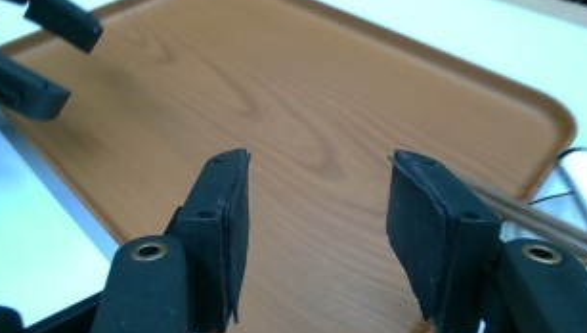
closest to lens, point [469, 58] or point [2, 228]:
point [2, 228]
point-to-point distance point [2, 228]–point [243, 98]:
16.9 cm
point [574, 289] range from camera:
6.1 cm
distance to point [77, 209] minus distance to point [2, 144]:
-3.5 cm
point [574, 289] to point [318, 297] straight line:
14.6 cm
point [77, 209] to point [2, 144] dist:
8.7 cm
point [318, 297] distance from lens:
19.8 cm
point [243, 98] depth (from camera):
30.1 cm
